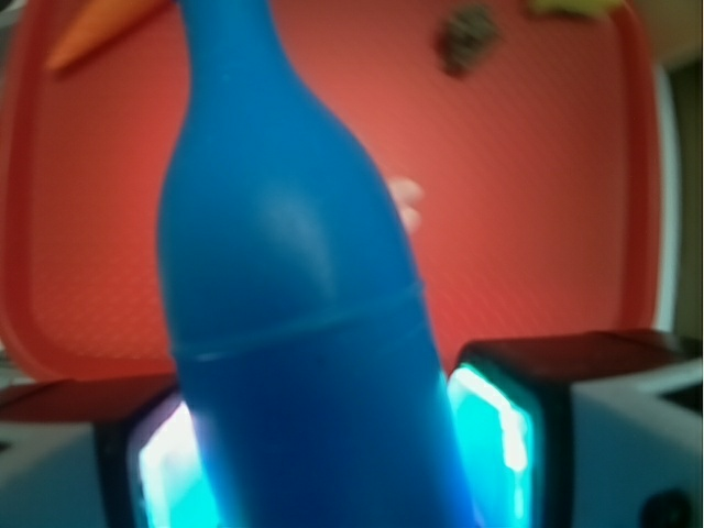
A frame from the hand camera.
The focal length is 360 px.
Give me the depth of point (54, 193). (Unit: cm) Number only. 20.0
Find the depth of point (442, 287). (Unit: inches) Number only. 8.8
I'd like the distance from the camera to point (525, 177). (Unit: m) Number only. 0.227
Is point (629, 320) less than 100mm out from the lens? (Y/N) N.
